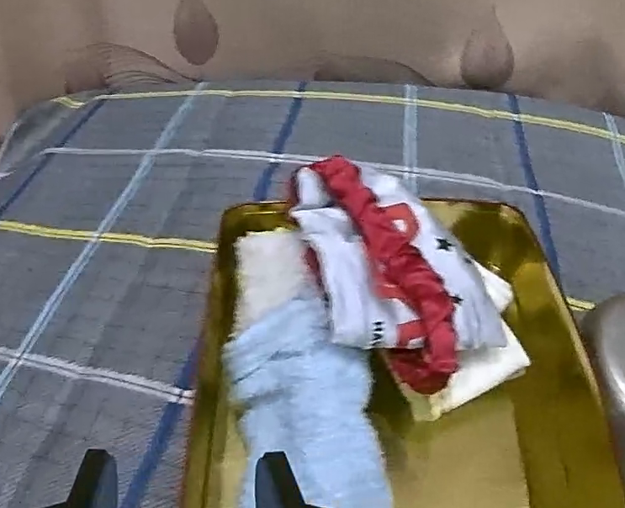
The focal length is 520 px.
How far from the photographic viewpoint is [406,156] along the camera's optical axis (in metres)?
0.402

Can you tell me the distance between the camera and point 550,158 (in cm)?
41.2

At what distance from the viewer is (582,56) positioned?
1.413ft

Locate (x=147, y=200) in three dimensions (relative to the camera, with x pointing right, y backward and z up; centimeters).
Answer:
(-11.9, -36.5, 4.1)

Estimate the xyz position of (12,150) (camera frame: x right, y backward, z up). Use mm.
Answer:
(-300, -460, 116)

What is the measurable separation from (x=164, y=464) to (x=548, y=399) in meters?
0.190

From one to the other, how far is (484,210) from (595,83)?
28.9cm

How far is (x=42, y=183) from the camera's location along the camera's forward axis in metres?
0.387

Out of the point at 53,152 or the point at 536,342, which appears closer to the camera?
the point at 536,342

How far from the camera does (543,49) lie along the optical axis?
43.5 centimetres

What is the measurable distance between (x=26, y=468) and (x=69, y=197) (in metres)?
0.233

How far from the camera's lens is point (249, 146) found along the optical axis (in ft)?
1.356

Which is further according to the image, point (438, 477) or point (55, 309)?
point (55, 309)

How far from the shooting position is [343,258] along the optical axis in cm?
21.9

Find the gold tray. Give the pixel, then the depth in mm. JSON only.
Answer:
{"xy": [595, 502], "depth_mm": 176}

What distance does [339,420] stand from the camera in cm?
19.2

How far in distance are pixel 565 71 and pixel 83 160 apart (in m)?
0.462

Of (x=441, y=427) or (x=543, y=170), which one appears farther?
(x=543, y=170)
